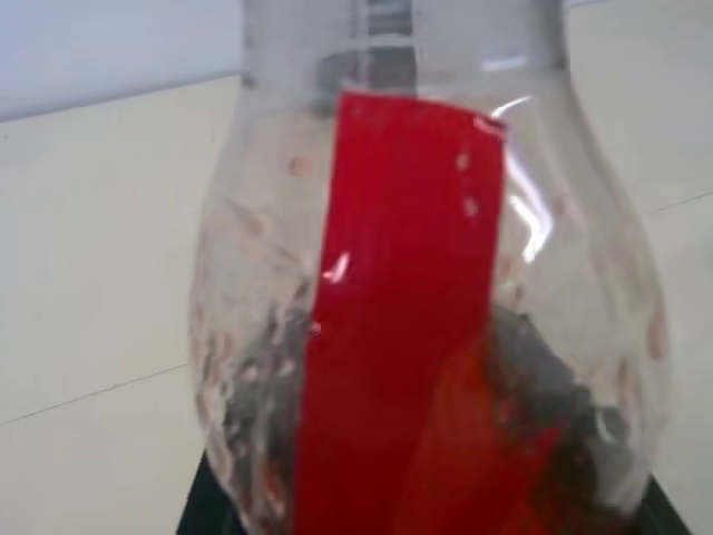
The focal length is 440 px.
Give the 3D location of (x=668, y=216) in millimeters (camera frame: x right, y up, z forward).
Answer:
(197, 33, 273)

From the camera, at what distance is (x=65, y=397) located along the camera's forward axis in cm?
20.9

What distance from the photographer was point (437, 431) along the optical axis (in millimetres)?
67

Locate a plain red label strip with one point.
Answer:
(401,290)

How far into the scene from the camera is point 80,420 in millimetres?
205

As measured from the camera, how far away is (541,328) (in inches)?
6.77

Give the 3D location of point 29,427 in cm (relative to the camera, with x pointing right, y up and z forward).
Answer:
(-15.3, -7.4, 20.3)

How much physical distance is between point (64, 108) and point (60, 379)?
298 millimetres

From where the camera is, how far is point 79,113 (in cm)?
39.5

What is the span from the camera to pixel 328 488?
57mm

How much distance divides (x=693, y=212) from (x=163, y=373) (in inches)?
12.94

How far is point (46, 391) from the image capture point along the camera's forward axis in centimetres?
21.2

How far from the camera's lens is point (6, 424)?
8.05 inches
